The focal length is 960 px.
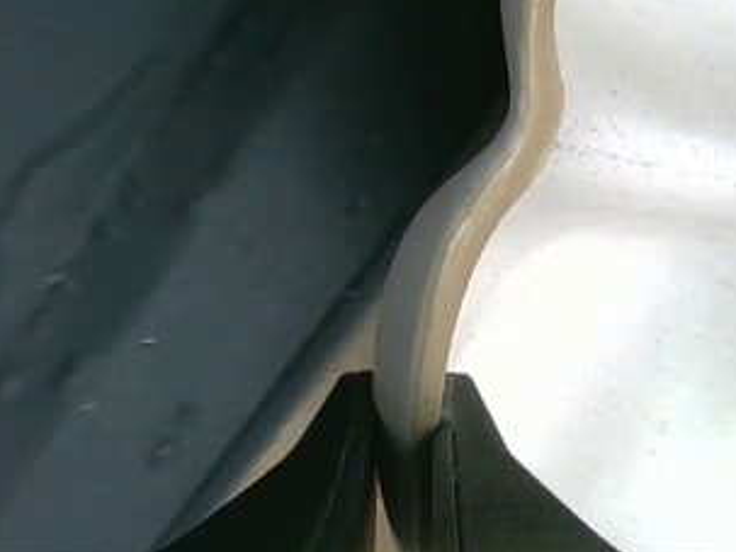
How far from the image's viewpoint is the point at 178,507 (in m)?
0.250

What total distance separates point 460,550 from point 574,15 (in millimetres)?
122

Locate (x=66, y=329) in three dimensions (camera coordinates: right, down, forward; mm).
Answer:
(-68, 12, 222)

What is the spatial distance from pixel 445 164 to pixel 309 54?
41mm

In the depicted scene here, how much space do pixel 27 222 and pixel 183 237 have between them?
0.032 metres

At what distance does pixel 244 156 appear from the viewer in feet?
0.698

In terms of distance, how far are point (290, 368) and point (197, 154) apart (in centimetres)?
5.9

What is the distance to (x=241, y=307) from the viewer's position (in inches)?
9.01

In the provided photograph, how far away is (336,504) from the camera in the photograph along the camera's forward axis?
9.3 cm

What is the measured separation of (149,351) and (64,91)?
64 mm

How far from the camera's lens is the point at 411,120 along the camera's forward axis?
0.711 feet

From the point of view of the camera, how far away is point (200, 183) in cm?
21.3

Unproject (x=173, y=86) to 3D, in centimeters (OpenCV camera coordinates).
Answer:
(-4.0, -4.0, 20.3)

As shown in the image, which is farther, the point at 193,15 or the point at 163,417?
the point at 163,417

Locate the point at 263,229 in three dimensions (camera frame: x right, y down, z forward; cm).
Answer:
(-2.4, -1.1, 22.1)

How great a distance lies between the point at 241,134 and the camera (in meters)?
0.211

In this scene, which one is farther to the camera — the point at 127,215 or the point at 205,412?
the point at 205,412

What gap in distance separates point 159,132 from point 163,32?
21 millimetres

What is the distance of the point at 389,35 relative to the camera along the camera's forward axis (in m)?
0.207

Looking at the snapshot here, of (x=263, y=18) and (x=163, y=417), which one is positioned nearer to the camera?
(x=263, y=18)

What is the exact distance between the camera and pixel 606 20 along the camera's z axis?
0.178 meters
